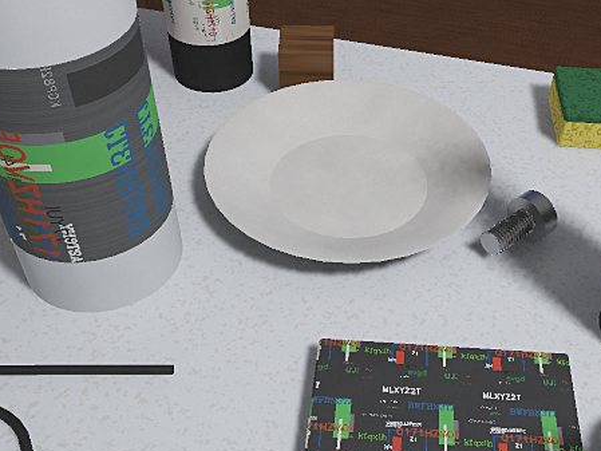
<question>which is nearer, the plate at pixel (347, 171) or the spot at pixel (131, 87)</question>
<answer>The spot at pixel (131, 87).</answer>
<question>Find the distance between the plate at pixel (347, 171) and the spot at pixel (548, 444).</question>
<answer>Around 23.1 centimeters.</answer>
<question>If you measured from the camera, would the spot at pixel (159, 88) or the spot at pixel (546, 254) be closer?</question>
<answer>The spot at pixel (546, 254).</answer>
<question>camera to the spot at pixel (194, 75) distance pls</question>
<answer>Around 58.2 centimeters.</answer>
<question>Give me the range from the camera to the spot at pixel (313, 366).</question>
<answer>Around 40.7 centimeters.</answer>
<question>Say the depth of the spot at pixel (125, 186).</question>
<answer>Around 39.1 centimeters.</answer>
